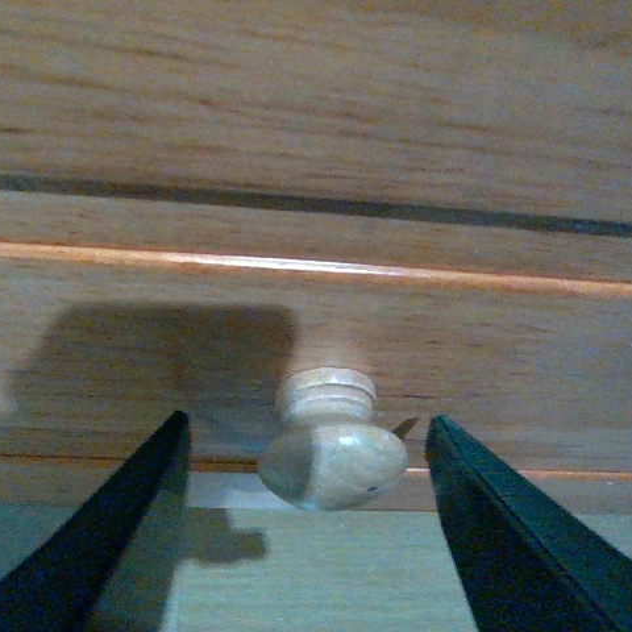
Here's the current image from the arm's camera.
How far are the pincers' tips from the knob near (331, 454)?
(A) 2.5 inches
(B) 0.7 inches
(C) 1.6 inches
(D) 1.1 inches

(B)

